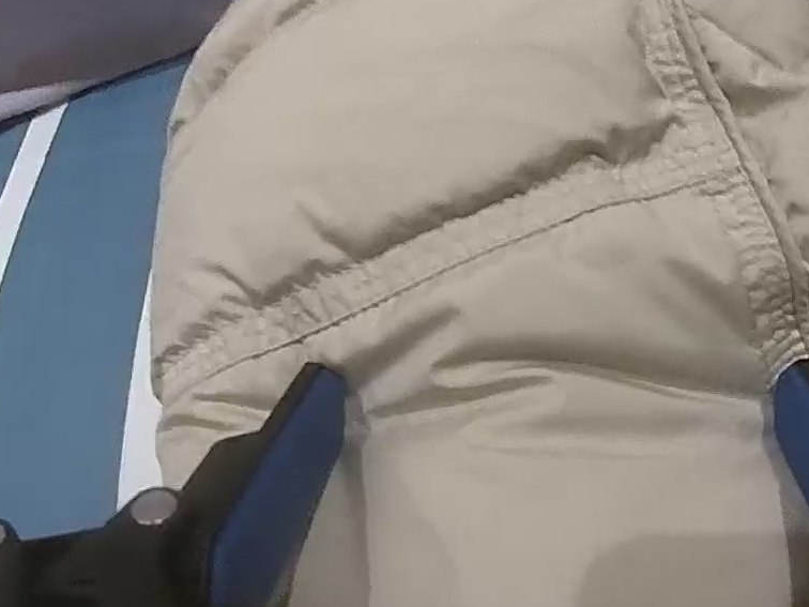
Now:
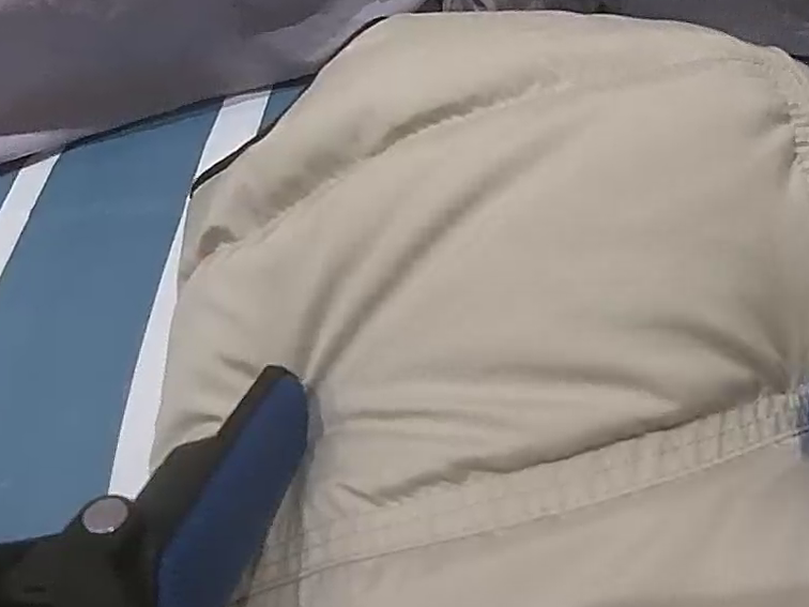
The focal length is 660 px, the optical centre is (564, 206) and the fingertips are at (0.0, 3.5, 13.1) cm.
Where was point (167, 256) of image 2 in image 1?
[169, 183]
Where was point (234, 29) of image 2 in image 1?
out of view
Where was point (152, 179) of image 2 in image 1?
[152, 119]
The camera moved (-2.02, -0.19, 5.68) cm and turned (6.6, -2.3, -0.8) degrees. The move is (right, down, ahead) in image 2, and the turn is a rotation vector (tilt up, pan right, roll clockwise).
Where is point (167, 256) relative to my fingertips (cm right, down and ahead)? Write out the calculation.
Match in image 1: (169, 183)
Lens distortion: too large to triangulate
Depth by eye ≈ 23.8 cm
Right of the camera ≈ -16.5 cm
Down from the camera ≈ 2.1 cm
From the fingertips = (right, down, depth) - fingertips = (-16.5, 2.1, 23.8) - (0.0, 3.5, 13.1) = (-16.5, -1.4, 10.7) cm
Between the fingers? no
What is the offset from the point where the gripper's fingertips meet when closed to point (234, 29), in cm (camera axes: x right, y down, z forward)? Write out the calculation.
Match in image 1: out of view, so can't triangulate
Depth by eye ≈ 29.2 cm
Right of the camera ≈ -16.5 cm
Down from the camera ≈ -8.9 cm
From the fingertips = (right, down, depth) - fingertips = (-16.5, -8.9, 29.2) - (0.0, 3.5, 13.1) = (-16.5, -12.4, 16.1) cm
Between the fingers? no
